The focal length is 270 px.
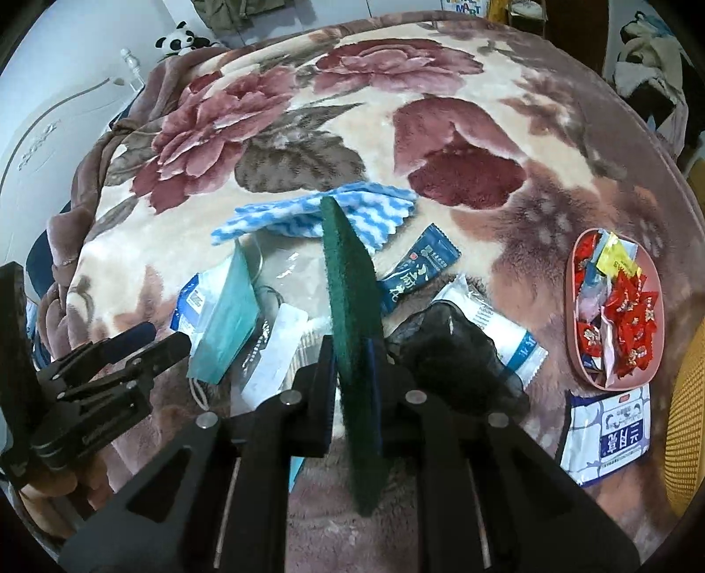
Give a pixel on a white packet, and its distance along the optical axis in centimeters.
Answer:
[511,339], 15.1 centimeters

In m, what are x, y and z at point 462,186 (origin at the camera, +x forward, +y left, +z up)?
(0.255, -0.120, 0.099)

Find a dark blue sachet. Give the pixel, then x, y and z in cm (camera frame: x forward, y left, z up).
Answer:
(419,273), at (20.6, -5.5, 0.6)

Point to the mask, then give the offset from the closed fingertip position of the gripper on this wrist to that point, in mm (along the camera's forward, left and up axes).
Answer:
[229,318], offset (90, 105, 4)

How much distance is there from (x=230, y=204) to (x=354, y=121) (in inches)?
8.76

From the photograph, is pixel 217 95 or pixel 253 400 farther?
pixel 217 95

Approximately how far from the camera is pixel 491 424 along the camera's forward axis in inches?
2.49

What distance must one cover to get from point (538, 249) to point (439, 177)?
5.28 inches

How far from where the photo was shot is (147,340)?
18.3 centimetres

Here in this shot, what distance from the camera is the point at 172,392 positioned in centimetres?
23.3

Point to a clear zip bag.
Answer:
(287, 282)

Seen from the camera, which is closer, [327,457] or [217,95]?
[327,457]

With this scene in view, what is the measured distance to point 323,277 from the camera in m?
0.246

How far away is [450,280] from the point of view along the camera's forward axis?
20.5 cm

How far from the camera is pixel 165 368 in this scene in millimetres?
142

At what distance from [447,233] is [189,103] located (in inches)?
35.81

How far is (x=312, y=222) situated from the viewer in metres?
0.250

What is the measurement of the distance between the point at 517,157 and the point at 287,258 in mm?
293

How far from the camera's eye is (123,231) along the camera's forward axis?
409 millimetres

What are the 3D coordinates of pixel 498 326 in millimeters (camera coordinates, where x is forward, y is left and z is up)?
(158, -98, -30)
